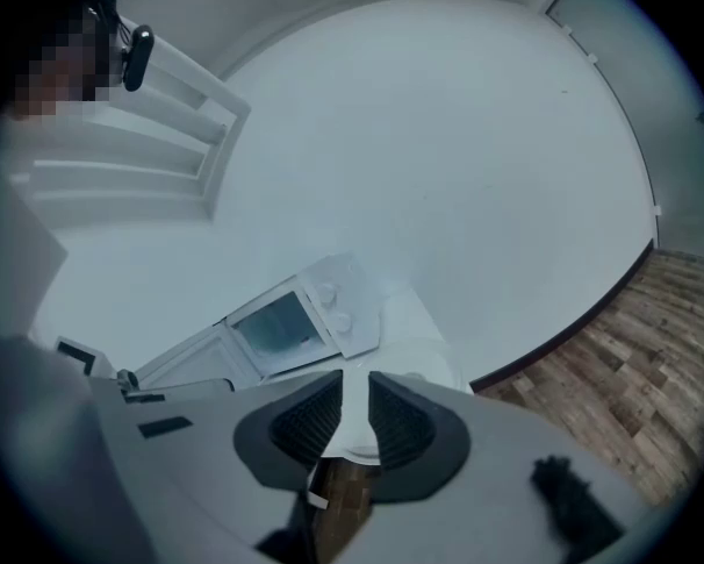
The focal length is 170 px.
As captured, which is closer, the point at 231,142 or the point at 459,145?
the point at 459,145

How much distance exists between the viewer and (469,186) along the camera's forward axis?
60.0 centimetres

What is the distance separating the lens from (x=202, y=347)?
391mm

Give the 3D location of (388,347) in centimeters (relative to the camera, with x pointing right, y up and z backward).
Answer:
(8.8, -15.8, -40.6)

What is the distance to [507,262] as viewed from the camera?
0.632 meters

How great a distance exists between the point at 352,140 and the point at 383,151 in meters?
0.147

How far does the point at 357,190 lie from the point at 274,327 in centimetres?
67.8

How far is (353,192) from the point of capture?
0.688 metres

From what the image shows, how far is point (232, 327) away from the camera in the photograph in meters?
0.498

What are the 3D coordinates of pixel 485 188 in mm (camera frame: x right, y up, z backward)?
(566, 399, -588)

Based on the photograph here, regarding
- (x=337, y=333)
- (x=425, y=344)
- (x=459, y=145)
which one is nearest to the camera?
(x=425, y=344)

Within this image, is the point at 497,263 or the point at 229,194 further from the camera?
the point at 229,194

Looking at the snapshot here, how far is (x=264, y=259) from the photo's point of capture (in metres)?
0.823

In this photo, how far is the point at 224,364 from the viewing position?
1.412 feet

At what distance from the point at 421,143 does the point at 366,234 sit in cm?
46.2

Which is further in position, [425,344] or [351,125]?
[351,125]

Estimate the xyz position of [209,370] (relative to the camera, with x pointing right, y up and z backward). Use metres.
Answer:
(-0.397, -0.245, -0.381)

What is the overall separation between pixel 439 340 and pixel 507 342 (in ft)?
2.438

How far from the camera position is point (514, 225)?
59.3 centimetres

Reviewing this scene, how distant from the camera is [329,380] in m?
0.090

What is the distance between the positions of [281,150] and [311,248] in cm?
50.4

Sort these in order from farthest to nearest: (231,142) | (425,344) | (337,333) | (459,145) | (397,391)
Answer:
1. (231,142)
2. (459,145)
3. (337,333)
4. (425,344)
5. (397,391)

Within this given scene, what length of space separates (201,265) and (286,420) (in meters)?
0.992
